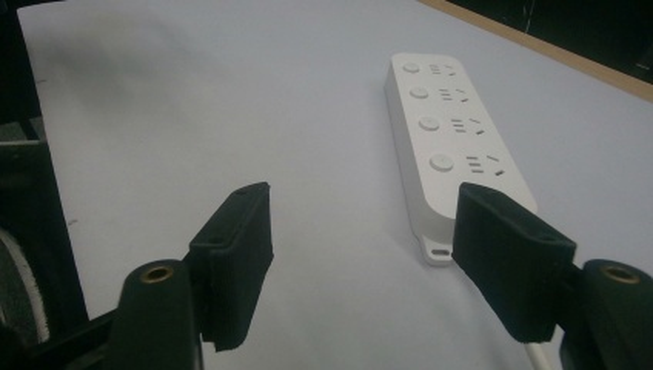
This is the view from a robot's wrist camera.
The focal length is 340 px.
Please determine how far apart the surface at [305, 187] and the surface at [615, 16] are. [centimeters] 182.5 centimeters.
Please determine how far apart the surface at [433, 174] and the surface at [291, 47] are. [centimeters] 26.1 centimeters.
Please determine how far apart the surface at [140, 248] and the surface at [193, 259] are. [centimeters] 15.1 centimeters.
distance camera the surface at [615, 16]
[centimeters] 139.3 centimeters.
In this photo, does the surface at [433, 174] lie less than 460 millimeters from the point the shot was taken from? Yep.
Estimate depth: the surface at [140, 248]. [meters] 0.194 meters.
